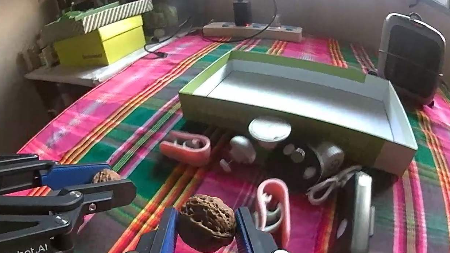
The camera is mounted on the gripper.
> Compare the true physical dimensions of the box at (107, 45) and the round white lid. Which is smaller?
The round white lid
> For the round white lid to reach the box at (107, 45), which vertical direction in the image does it need to move?
Up
> The round white lid is the destination. Which way should the box at (107, 45) be pushed: left or right?
Right
> Moving the box at (107, 45) so it sits at the round white lid: farther from the camera, or closer to the camera?
Closer
